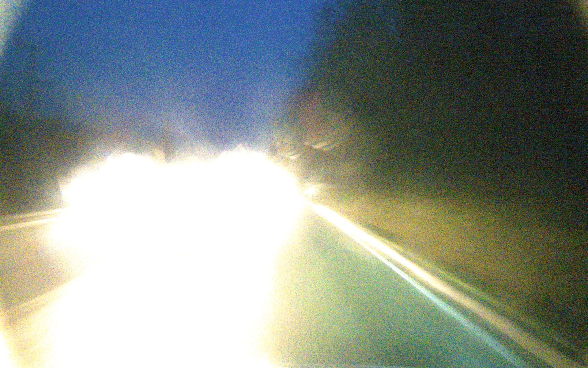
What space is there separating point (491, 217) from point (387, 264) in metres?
4.09

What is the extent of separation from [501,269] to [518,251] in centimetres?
74

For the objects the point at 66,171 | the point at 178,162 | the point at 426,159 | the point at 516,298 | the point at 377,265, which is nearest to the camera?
the point at 516,298

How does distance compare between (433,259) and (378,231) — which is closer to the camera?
(433,259)

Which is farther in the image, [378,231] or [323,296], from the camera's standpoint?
[378,231]

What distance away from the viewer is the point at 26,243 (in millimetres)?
18521

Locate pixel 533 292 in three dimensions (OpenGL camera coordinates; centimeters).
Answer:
(338, -153, -713)

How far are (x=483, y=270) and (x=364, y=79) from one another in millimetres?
22090

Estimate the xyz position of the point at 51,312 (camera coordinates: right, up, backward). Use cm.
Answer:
(-288, -146, -576)

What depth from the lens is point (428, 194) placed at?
63.8 feet

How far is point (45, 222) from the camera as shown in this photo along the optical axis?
38.1ft

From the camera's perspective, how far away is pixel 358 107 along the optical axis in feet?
123

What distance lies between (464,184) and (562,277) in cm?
1156

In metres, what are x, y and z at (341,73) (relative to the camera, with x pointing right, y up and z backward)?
(2.67, 6.41, -31.00)

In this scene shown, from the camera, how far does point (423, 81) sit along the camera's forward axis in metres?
27.0

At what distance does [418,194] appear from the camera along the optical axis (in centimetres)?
2058

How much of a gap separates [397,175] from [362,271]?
21833 millimetres

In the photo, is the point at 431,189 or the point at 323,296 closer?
the point at 323,296

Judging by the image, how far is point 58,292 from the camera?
677 centimetres

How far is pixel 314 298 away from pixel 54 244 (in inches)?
307

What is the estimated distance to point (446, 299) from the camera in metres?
6.73

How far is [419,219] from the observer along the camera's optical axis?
16.6 m

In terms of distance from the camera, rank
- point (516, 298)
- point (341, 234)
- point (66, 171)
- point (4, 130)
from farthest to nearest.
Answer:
point (66, 171) → point (4, 130) → point (341, 234) → point (516, 298)
